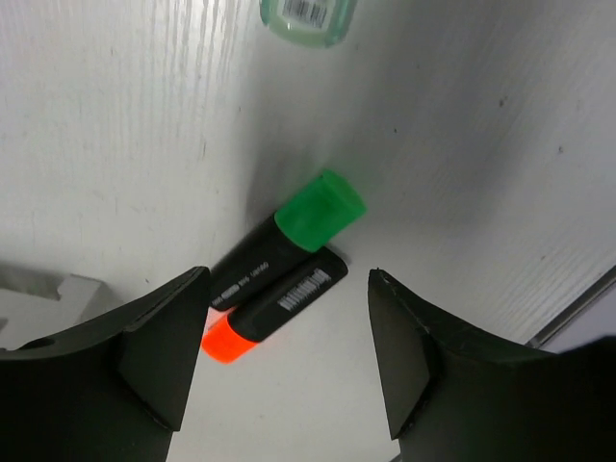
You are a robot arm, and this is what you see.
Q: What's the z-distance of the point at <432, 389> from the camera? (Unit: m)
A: about 0.075 m
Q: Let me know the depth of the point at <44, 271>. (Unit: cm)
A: about 21.8 cm
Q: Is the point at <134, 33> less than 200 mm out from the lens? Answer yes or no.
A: yes
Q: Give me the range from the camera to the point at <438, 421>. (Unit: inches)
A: about 2.8 in
